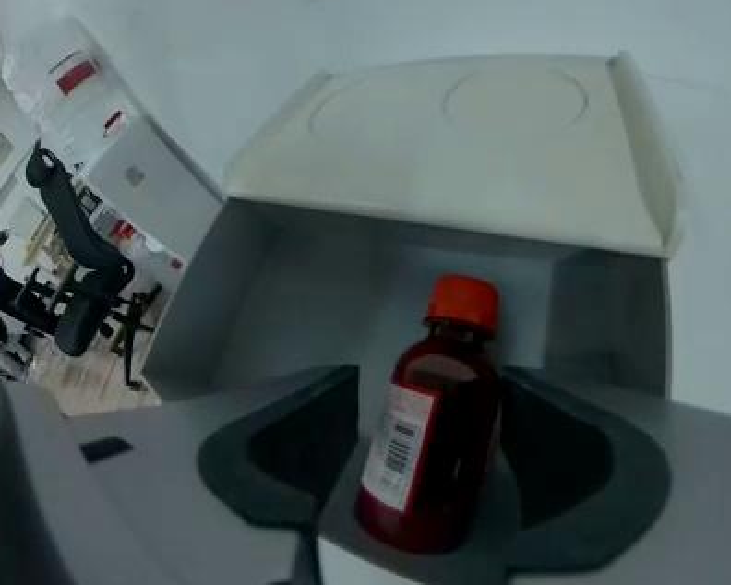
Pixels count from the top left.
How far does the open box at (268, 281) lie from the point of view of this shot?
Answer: 20.9 cm
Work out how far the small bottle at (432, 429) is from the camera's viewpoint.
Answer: 9.0 cm
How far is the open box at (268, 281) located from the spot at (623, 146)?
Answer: 22.5 cm
